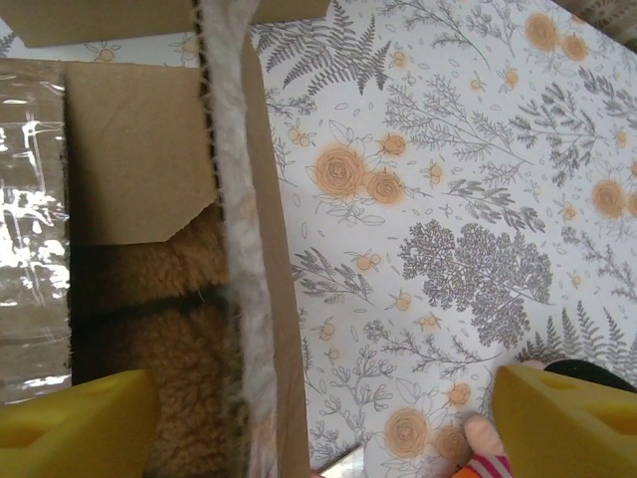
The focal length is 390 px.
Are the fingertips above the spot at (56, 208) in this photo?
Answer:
no
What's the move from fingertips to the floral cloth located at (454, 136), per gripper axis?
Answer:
right by 0.123 meters, up by 0.006 meters, forward by 0.290 meters
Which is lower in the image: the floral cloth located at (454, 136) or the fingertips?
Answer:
the fingertips
